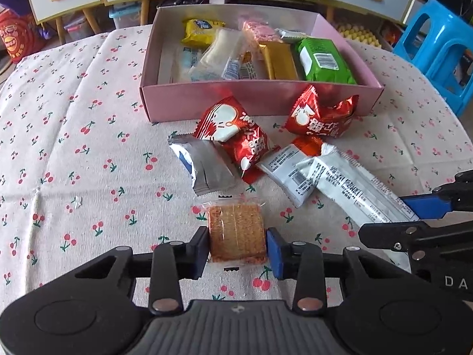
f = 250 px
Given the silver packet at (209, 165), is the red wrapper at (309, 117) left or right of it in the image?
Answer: right
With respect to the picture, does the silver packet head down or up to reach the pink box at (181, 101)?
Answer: up
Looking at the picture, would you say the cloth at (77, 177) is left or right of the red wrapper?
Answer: left
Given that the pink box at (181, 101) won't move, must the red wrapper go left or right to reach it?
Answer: left
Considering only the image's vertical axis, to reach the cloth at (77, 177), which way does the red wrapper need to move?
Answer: down
